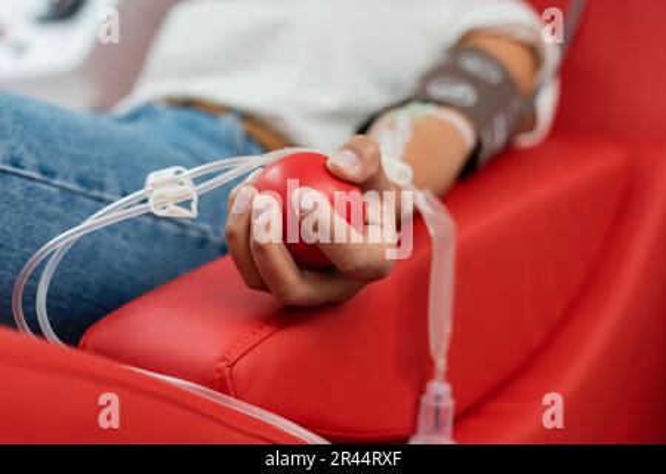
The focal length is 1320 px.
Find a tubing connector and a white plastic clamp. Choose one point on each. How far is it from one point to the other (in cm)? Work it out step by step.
Tubing connector: at (435, 415), depth ≈ 85.4 cm
White plastic clamp: at (172, 193), depth ≈ 74.4 cm
Gap across the image ≈ 21.0 cm
Depth gap = 85.4 - 74.4 = 11.0 cm
Total distance = √(gap across the image² + depth gap²) = √(21.0² + 11.0²) = 23.7 cm
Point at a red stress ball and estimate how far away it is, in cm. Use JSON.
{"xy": [313, 179], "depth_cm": 74.1}
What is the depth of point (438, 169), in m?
0.951
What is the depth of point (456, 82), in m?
1.029
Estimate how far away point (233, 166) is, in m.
0.779
